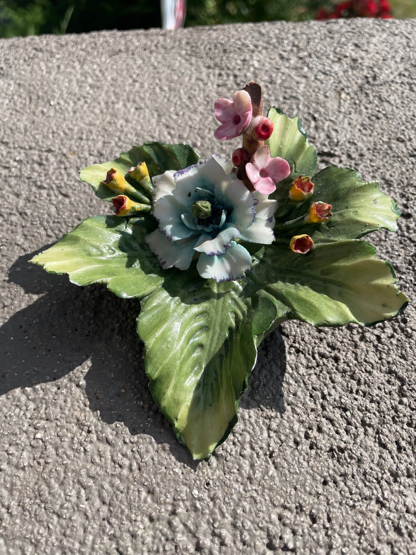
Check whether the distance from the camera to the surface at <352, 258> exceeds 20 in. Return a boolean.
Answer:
false
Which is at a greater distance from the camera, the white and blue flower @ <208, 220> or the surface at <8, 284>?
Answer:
Looks like the surface at <8, 284>.
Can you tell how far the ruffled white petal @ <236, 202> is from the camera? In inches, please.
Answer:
It's 9.6 in away.
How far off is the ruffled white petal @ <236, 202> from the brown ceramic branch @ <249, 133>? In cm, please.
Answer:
Roughly 2.4 cm.
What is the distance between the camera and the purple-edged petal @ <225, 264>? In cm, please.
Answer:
24.4 cm or so.
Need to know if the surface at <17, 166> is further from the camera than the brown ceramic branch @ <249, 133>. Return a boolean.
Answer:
true
